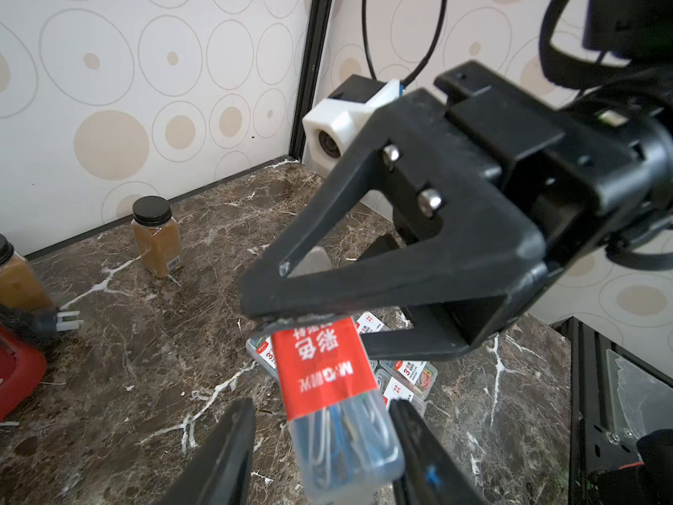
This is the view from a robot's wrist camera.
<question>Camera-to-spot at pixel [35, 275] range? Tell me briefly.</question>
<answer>Roughly 29.6 centimeters from the viewpoint.</answer>
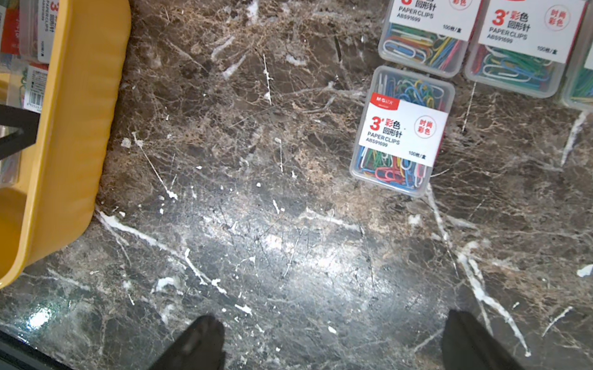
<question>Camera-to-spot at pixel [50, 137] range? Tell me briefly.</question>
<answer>Roughly 22.3 centimeters from the viewpoint.</answer>
